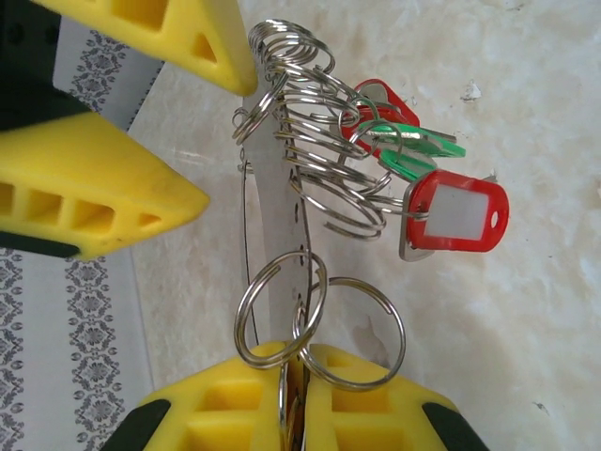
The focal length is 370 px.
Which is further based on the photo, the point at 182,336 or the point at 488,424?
the point at 182,336

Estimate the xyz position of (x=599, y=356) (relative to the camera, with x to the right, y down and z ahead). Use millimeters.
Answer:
(174, 73, 208)

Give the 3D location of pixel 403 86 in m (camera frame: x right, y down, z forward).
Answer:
(0.093, -0.120, 0.313)

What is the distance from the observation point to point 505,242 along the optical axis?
0.247m

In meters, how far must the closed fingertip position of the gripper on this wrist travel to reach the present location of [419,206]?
0.051

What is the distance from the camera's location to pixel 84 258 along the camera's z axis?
10.8 centimetres

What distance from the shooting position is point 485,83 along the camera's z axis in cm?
26.5

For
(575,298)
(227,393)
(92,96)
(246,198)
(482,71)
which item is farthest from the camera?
(92,96)

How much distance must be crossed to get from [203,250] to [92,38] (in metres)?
0.473

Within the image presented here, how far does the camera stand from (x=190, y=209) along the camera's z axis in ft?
0.352

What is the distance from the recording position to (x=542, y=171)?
0.235 m

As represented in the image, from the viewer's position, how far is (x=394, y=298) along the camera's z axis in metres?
0.303

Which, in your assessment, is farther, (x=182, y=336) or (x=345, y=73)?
(x=182, y=336)

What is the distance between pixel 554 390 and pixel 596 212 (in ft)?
0.359

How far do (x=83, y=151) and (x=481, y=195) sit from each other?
0.113 meters

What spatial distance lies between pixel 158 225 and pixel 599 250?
241 mm

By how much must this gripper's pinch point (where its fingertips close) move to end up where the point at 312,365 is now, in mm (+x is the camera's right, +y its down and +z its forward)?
(3, -6, -18)

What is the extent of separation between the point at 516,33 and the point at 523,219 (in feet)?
0.424

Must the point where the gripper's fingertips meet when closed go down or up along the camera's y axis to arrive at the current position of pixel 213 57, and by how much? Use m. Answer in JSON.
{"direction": "up", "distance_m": 0.074}

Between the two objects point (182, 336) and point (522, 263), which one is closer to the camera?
point (522, 263)

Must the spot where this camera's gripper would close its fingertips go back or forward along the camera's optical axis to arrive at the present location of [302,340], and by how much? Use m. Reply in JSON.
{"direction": "back", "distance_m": 0.019}

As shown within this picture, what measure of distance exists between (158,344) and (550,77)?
0.602 m

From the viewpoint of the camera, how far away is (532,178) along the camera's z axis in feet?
0.784

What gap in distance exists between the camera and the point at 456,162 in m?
0.275

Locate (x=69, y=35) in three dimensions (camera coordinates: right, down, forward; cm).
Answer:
(-40.3, -34.6, 65.3)

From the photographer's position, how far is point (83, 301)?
641 mm

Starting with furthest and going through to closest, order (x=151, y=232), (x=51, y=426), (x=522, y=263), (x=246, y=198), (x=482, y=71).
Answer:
(x=51, y=426) > (x=246, y=198) > (x=482, y=71) > (x=522, y=263) > (x=151, y=232)
